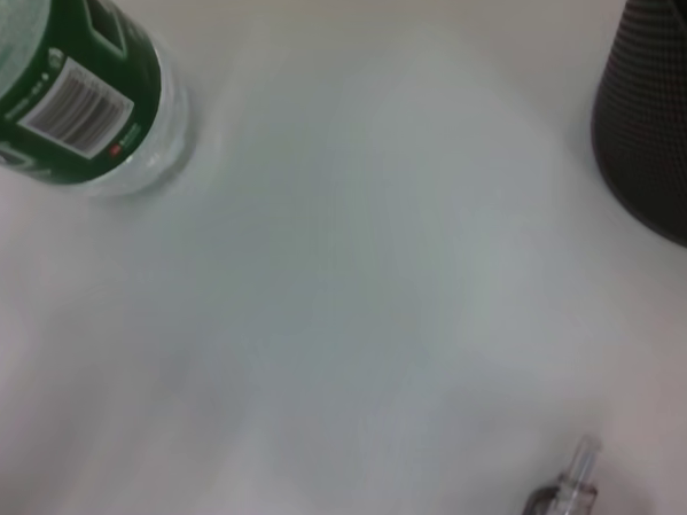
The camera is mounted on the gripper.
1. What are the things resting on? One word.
Table
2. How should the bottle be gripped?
Gently around its sides, without squeezing hard.
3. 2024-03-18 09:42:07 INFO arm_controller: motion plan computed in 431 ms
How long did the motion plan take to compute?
431 ms
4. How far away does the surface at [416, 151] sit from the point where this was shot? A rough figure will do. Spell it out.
twenty-two centimetres
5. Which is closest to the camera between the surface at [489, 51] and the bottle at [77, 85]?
the bottle at [77, 85]
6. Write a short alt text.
A pale surface with a green-labelled clear bottle, a black mesh object and a partly visible clear-tipped item at its edges.
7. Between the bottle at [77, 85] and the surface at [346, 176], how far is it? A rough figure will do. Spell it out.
nine centimetres
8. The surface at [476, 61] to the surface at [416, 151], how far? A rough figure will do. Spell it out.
four centimetres
